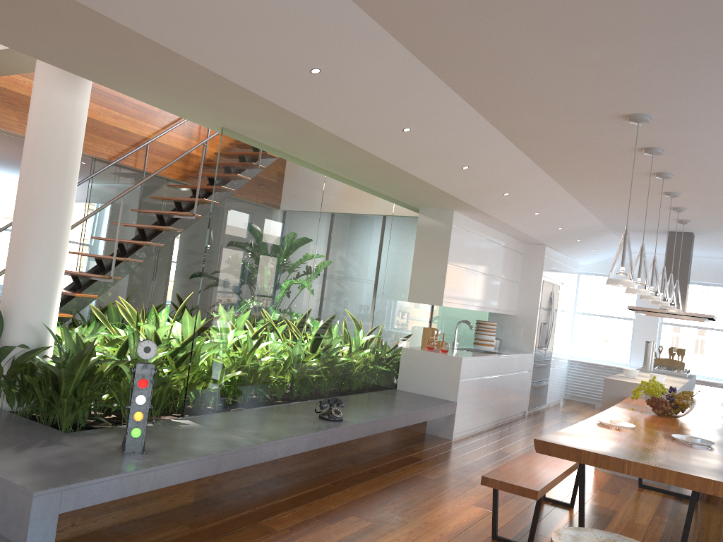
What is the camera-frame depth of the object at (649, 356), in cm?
725.0
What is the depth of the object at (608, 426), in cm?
374.3
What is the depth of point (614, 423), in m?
3.813
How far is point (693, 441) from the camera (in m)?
3.558
